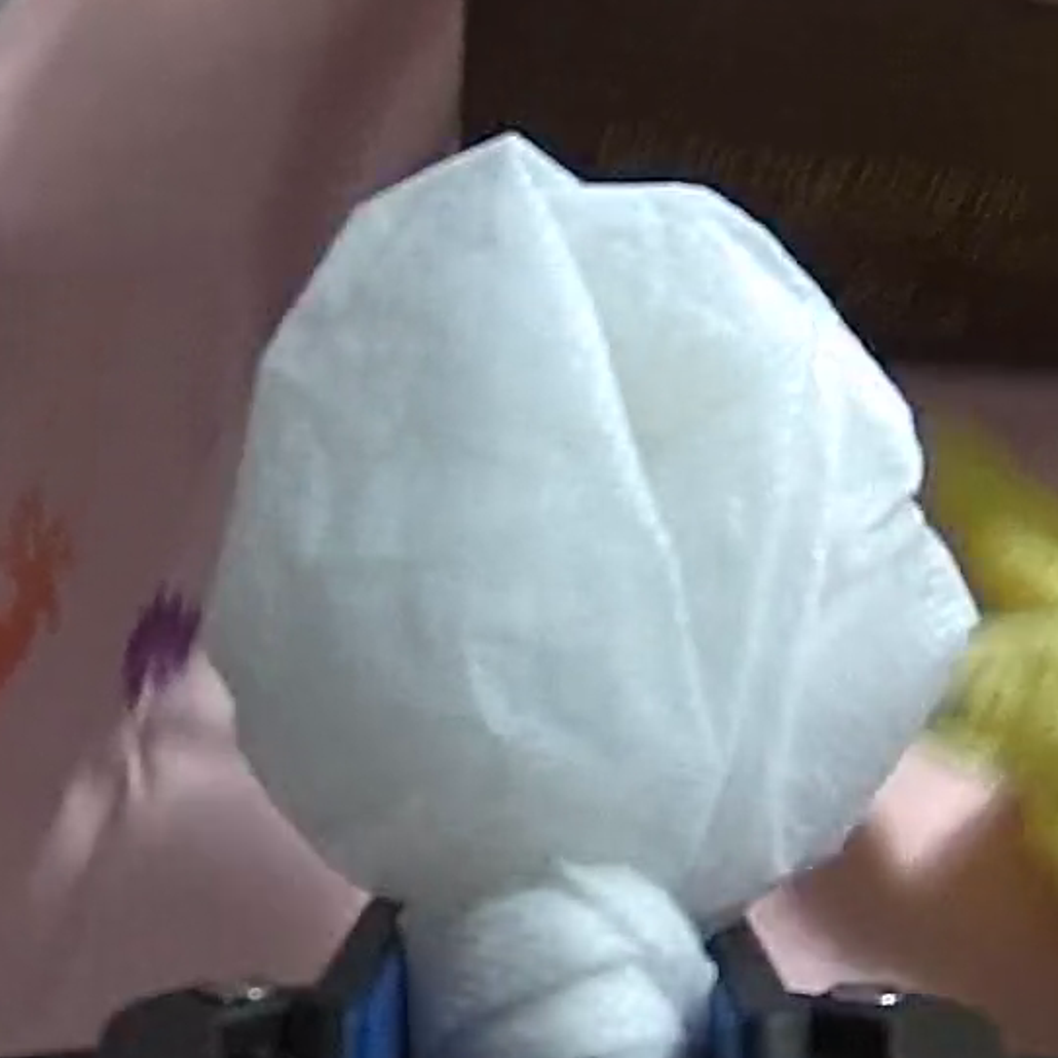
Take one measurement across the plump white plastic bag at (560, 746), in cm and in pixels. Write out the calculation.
Actual span ≈ 6.3 cm
Edges: (214, 652), (849, 826)
Span in pixels = √((849 − 214)² + (826 − 652)²) = 658 px
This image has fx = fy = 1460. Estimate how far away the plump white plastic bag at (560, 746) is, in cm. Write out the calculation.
Distance from the camera = focal length × actual span / span in pixels = 1460 × 6.3 / 658 = 14.0 cm
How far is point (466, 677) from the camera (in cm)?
12.7
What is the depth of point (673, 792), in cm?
12.6
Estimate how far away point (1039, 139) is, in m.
0.235
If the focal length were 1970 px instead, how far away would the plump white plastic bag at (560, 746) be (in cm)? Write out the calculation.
Distance from the camera = focal length × actual span / span in pixels = 1970 × 6.3 / 658 = 18.9 cm
